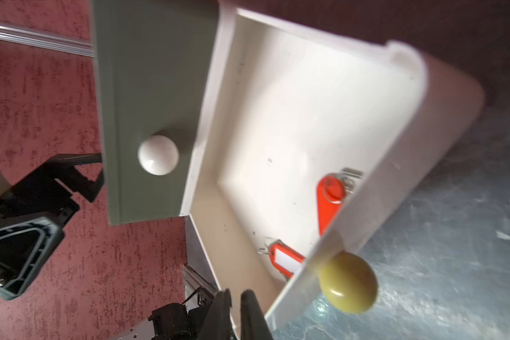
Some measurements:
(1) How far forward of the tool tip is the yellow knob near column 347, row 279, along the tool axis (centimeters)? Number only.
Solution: 1.7
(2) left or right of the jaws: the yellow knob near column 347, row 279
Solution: right
